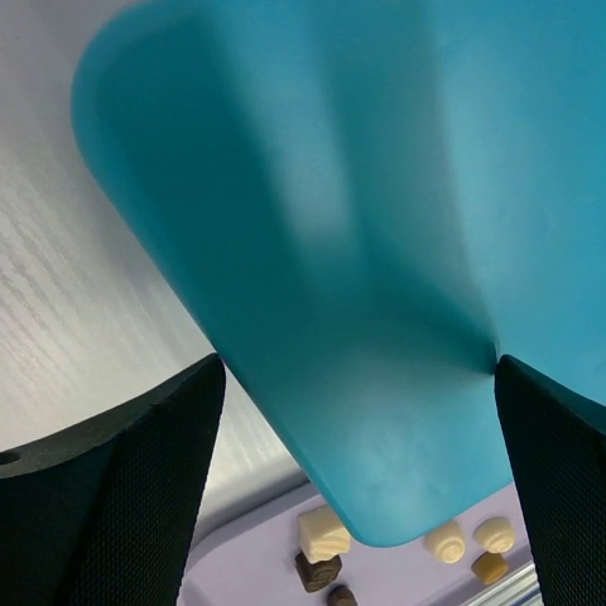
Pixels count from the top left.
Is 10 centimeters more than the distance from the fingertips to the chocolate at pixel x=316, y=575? No.
